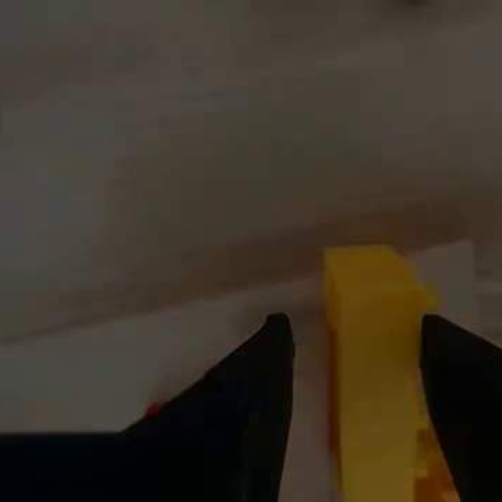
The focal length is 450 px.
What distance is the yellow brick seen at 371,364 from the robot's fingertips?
8 mm

